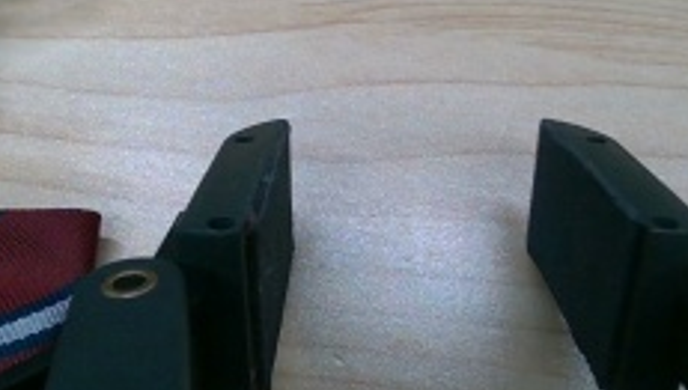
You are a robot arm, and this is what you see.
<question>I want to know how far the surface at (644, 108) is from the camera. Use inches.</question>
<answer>Approximately 4.8 in</answer>
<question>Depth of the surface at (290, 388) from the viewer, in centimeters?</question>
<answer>Approximately 10.2 cm</answer>
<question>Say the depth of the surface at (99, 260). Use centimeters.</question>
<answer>Approximately 11.2 cm</answer>
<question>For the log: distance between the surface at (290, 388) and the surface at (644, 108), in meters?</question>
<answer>Approximately 0.084 m</answer>
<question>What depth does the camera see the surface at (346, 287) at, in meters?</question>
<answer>Approximately 0.109 m</answer>
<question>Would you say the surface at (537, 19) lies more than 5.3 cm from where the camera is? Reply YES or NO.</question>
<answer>YES</answer>
